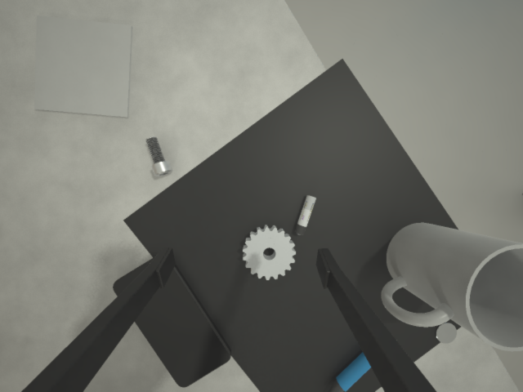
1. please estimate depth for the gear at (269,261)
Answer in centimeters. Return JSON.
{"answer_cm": 23.1}
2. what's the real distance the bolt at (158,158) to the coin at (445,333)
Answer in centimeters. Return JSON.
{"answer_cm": 38.8}
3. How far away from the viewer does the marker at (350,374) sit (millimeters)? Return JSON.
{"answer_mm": 243}
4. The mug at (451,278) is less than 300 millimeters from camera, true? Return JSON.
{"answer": true}
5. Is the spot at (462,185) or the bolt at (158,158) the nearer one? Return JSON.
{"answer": "bolt at (158,158)"}
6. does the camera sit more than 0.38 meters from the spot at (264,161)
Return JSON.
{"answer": false}
